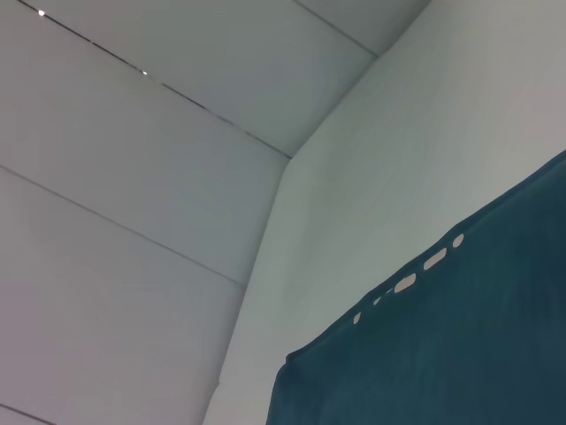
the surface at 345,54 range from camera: 1.106 m
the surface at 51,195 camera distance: 1.065 m
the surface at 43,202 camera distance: 1.053 m
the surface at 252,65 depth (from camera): 1.188 m
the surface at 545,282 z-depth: 0.388 m
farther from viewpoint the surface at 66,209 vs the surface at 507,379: the surface at 66,209
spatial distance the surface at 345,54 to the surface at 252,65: 0.213 m
